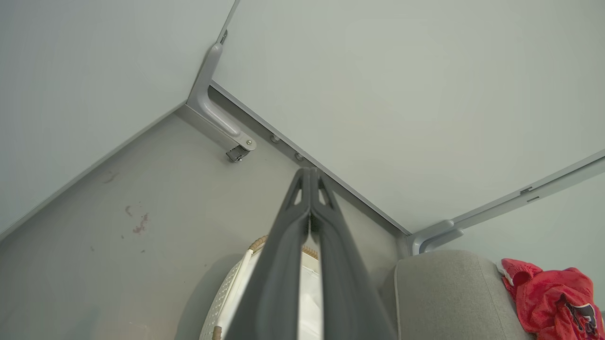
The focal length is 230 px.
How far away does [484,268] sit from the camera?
1.756 ft

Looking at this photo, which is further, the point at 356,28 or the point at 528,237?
the point at 528,237

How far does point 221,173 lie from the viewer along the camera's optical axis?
0.629 metres

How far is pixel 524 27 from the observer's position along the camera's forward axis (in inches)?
18.03

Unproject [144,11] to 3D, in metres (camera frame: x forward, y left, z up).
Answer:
(0.254, 0.183, 0.174)

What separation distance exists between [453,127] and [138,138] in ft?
2.682

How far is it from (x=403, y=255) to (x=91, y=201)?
0.996 m

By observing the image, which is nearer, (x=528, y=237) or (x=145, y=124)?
(x=145, y=124)

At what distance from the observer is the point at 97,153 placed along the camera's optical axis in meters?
0.366

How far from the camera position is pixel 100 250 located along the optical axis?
390 mm

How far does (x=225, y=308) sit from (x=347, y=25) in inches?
23.62

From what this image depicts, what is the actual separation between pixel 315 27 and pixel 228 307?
0.586m

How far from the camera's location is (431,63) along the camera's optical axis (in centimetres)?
54.3

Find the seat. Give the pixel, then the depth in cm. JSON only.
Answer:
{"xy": [449, 297], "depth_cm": 50.9}

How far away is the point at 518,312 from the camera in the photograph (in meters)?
0.451

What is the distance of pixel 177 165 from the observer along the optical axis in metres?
0.564

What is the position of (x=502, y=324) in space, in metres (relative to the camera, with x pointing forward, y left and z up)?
(0.431, -0.398, -0.327)

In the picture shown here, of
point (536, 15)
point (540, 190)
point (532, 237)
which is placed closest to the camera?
point (536, 15)
